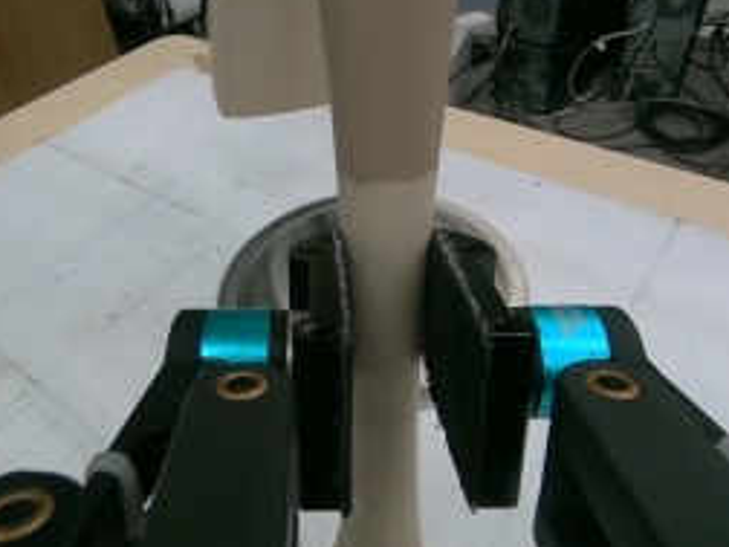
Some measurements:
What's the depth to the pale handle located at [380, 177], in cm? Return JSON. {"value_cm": 8.3}
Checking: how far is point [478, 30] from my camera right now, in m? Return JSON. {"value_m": 1.973}
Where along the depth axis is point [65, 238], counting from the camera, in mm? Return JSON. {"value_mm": 354}
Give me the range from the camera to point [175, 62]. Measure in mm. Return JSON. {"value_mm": 556}
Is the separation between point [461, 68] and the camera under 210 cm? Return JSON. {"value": true}
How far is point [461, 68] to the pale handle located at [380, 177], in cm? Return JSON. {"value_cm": 167.1}
